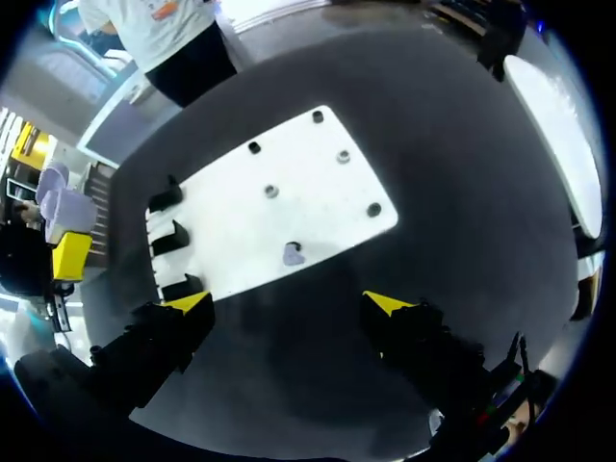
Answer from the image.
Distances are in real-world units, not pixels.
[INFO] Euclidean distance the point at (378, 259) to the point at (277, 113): 8in
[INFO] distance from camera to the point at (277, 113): 9in
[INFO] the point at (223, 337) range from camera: 8in
